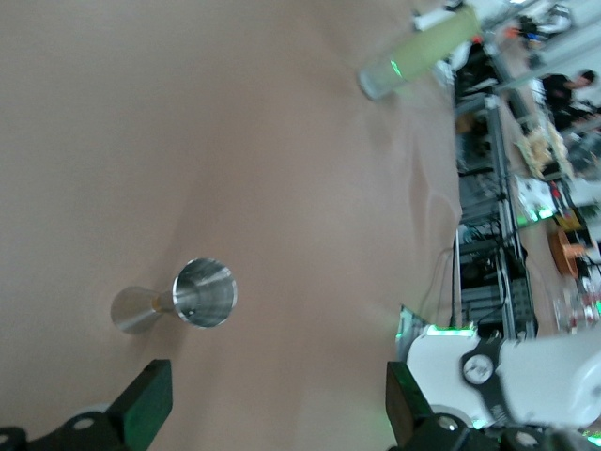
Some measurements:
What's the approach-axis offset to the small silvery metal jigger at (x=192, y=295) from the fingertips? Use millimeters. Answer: Close to 99 mm.
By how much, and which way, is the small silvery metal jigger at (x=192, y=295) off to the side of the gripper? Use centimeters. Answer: 7.0 cm left or so.
